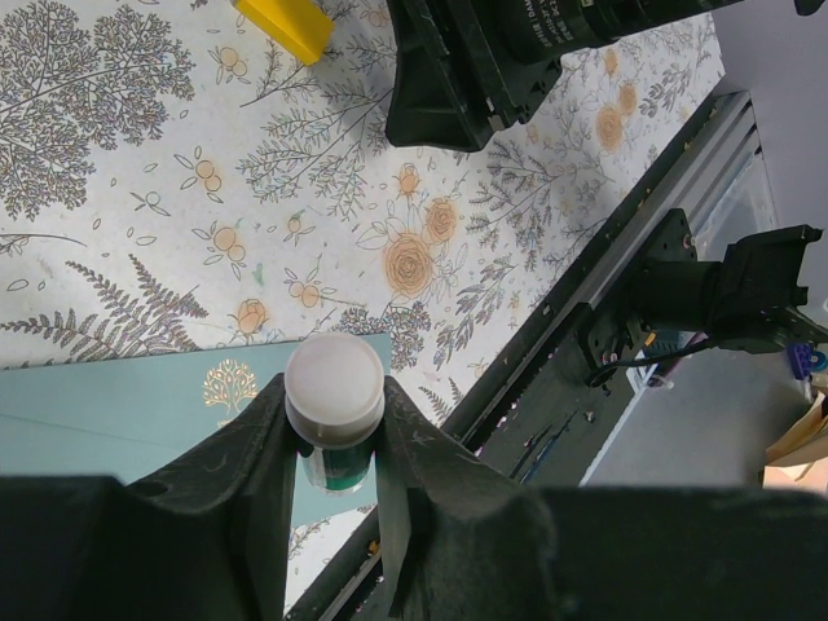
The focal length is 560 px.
A gripper closing on the small white cap at x=334, y=375 needs an opening of about 1.9 centimeters.
When the envelope at x=105, y=417 and the small white cap at x=334, y=375 are compared by distance to the camera, the closer is the small white cap.
The distance of the envelope at x=105, y=417 from the small white cap at x=334, y=375 is about 19.4 centimeters.
